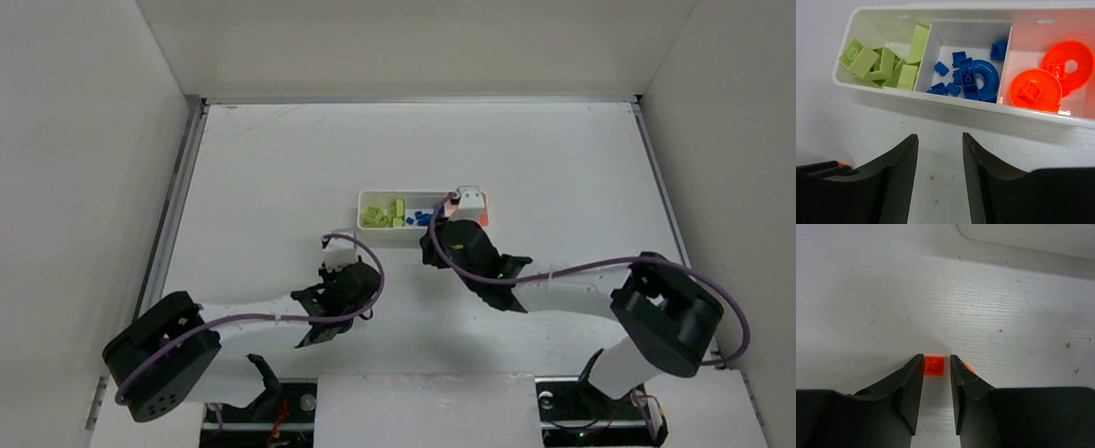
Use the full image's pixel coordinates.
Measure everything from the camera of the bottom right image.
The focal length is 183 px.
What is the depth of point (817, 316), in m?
0.142
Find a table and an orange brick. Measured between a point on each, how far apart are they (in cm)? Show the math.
Table: at (992, 298), depth: about 16.3 cm
Orange brick: at (934, 365), depth: about 15.3 cm
Offset in the image plane: about 7.8 cm
Depth offset = 16.3 - 15.3 = 1.0 cm
Total distance = sqrt(offset in the image plane^2 + depth offset^2) = sqrt(7.8^2 + 1.0^2) = 7.9 cm
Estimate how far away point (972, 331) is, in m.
0.160
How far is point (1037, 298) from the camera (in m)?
0.170
